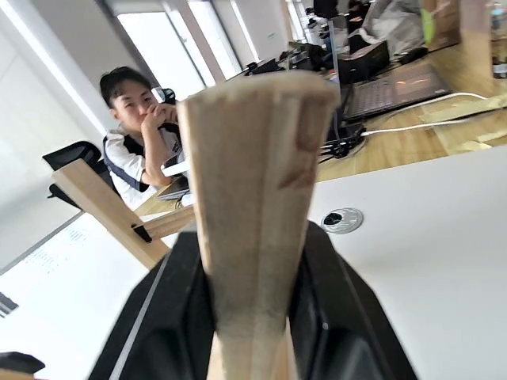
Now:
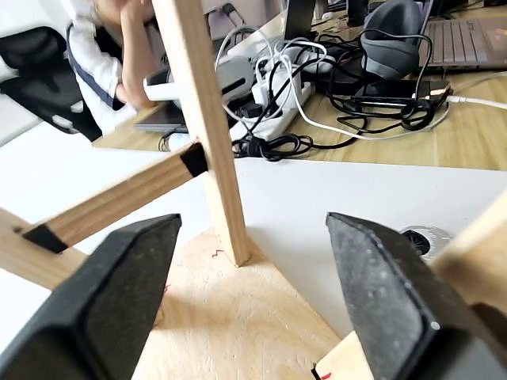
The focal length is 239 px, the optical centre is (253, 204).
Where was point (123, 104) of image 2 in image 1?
[147, 185]
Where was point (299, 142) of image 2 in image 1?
hidden
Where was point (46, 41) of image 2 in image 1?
[85, 152]
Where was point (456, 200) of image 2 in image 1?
[360, 190]
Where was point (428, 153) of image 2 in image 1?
[350, 169]
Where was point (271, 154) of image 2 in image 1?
hidden
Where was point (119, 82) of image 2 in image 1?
[143, 171]
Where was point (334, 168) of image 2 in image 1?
hidden
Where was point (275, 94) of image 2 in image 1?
hidden
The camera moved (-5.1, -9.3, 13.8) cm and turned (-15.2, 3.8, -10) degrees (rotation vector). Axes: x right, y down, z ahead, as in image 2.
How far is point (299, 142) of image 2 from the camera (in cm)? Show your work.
In image 1: hidden, so can't triangulate
Depth by eye ~ 37.8 cm
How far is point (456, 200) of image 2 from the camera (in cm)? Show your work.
In image 1: (360, 190)
Lens distortion: small
Without the rotation = (360, 190) rotated by (15.2, -3.8, 10) degrees = (352, 144)
Shift in x = 352 - 456 = -104 px
Pixels from centre = 352 - 253 = 99 px
Depth = (focal length * move right - pixels from centre * move ahead) / shift = (239 * (-5.1) - 99 * 13.8) / (-104) = (-1218.9 - 1366.2) / (-104) = -2585.1 / (-104) = 24.9 cm
